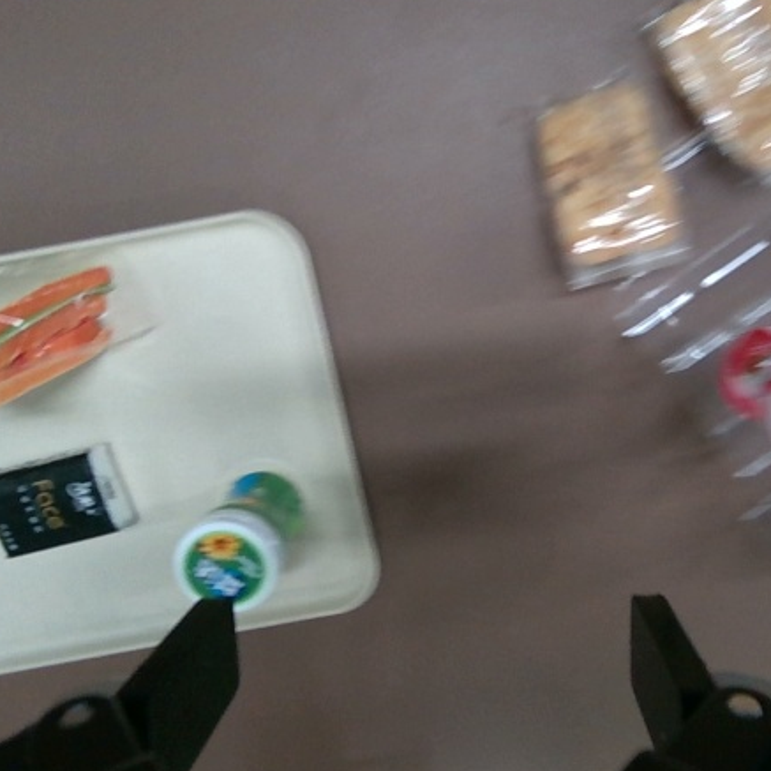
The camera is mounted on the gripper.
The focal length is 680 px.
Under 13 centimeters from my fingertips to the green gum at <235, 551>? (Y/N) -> N
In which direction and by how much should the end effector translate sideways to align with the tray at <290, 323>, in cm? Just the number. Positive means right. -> -11.0
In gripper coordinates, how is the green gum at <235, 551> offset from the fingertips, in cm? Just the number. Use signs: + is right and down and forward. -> (-12.3, 7.0, 19.9)
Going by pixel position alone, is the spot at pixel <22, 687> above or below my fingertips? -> below
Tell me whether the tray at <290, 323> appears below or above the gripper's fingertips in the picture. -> above
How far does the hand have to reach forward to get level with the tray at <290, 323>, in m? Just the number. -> 0.272
